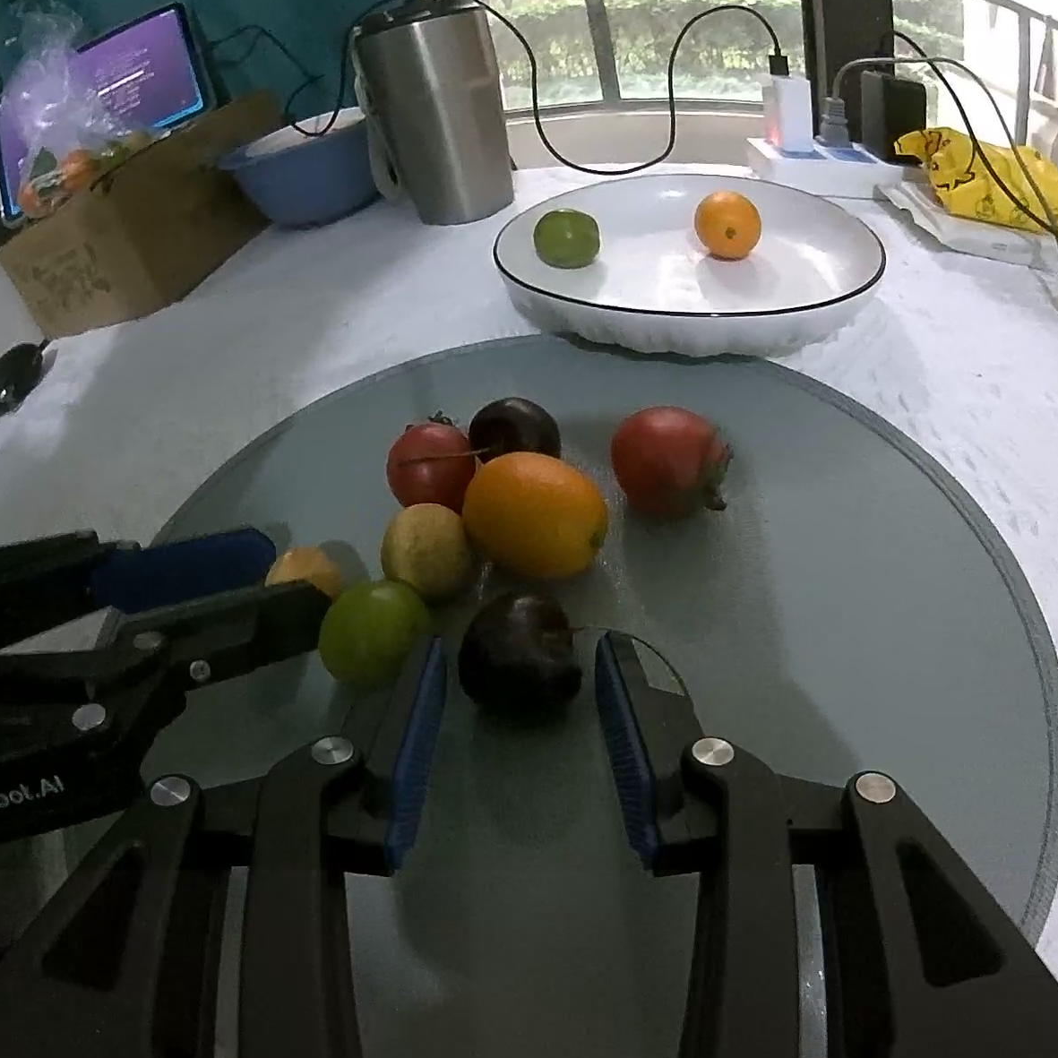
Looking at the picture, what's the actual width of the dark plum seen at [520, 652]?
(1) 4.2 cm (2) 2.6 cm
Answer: 2
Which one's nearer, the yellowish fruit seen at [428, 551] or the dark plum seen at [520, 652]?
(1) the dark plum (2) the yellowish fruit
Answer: 1
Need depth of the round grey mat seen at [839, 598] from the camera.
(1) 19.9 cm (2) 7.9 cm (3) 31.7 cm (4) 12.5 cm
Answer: 4
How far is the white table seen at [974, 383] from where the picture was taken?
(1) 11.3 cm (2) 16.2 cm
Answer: 2
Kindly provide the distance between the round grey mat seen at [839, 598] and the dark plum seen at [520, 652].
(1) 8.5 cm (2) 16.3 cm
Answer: 1
